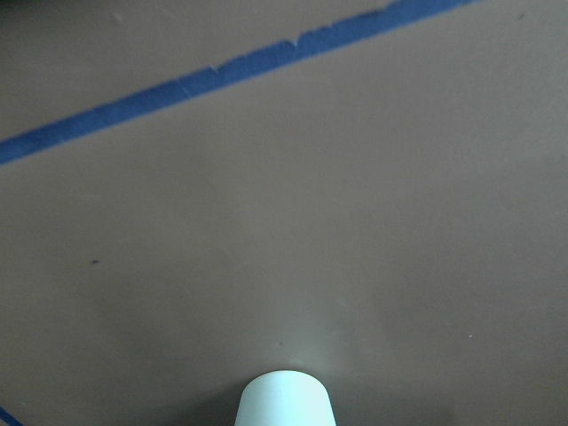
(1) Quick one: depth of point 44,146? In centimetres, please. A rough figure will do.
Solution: about 18 centimetres
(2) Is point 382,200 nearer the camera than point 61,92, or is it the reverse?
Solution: point 61,92
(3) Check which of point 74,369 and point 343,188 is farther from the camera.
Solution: point 74,369
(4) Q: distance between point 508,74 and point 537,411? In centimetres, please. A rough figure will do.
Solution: about 25 centimetres
